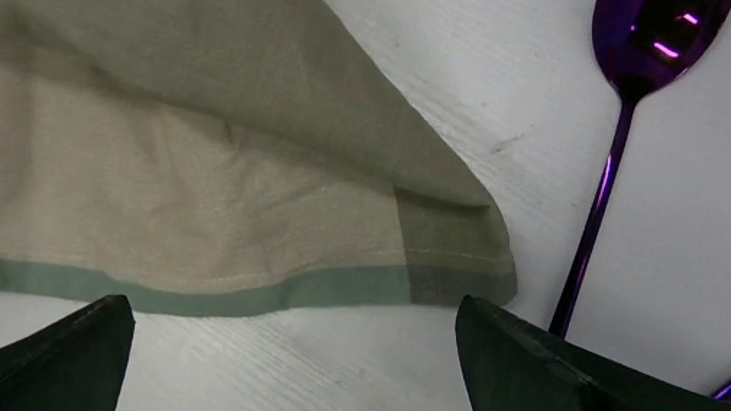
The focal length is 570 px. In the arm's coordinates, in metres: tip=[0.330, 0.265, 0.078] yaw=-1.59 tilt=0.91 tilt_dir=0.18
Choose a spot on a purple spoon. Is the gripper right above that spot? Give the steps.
Purple spoon: at (660, 6)
Going straight down, the gripper lands at: (341, 286)
Error right in the image ~ 0.106 m
Error up in the image ~ 0.090 m
Image right, in the arm's axes = (cos(yaw), sin(yaw)) = (cos(-1.59), sin(-1.59)) = (-0.019, -1.000)
Image up, in the arm's axes = (-sin(yaw), cos(yaw)) = (1.000, -0.019)
Move = error right * image right + error up * image up = 0.106 * (-0.019, -1.000) + 0.090 * (1.000, -0.019) = (0.088, -0.108) m
New position = tip + move = (0.330, 0.265) + (0.088, -0.108) = (0.418, 0.157) m
Distance to move = sqrt(0.088**2 + (-0.108)**2) = 0.139 m
Lined up (within 0.02 m)? 0.139 >= 0.02, so no
